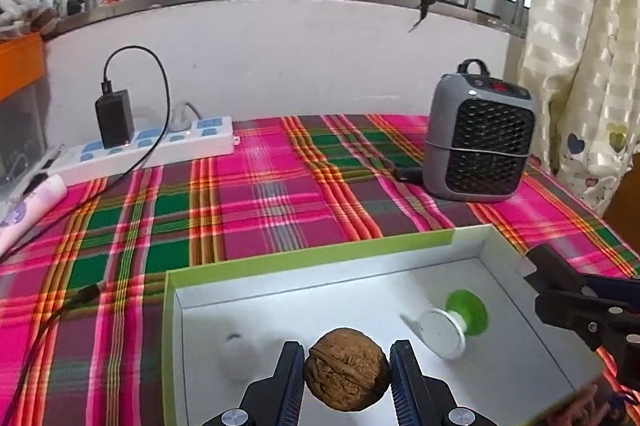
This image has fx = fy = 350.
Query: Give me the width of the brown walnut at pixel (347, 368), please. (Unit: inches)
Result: 1.1 inches
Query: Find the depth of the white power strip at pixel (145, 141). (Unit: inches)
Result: 13.8 inches
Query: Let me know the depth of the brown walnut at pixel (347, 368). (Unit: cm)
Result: 10.5 centimeters
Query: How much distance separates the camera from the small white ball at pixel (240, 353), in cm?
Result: 17.1 centimeters
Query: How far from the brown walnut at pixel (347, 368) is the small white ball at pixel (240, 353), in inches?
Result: 3.4 inches
